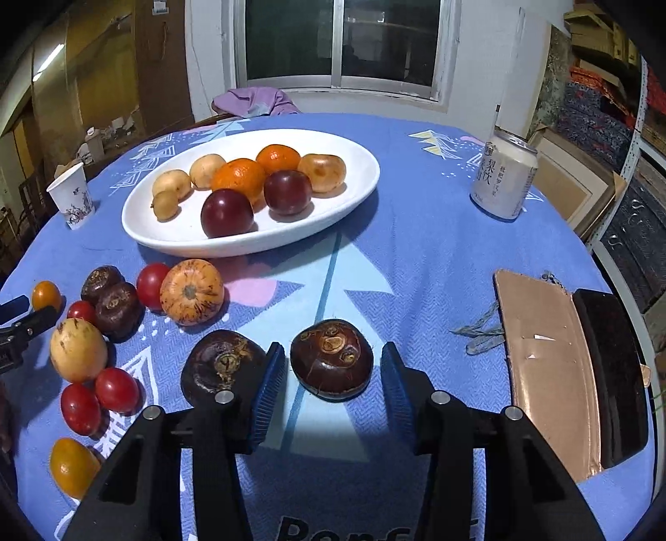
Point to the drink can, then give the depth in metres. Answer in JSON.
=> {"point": [504, 177], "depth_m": 0.203}
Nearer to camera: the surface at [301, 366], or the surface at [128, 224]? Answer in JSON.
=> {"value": "surface at [301, 366]"}
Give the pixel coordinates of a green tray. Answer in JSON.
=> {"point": null}
